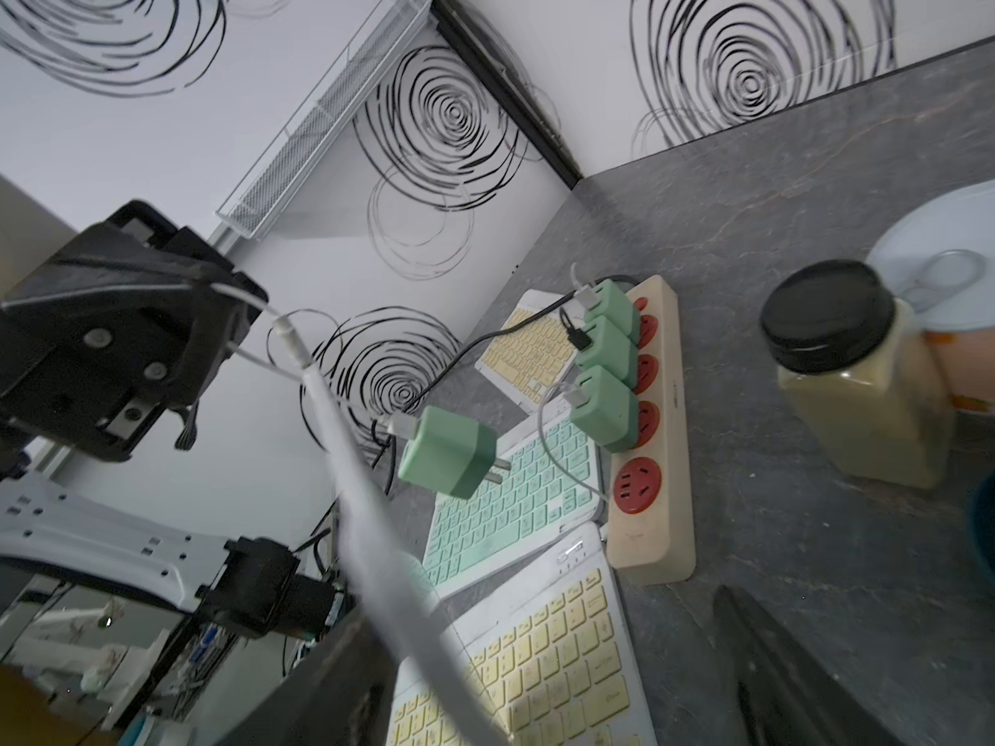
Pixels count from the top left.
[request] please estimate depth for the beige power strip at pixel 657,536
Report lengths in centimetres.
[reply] about 24 centimeters
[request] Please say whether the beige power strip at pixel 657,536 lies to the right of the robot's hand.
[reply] yes
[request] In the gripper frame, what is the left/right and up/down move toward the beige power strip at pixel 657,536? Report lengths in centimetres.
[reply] 6 centimeters to the right, 10 centimeters down
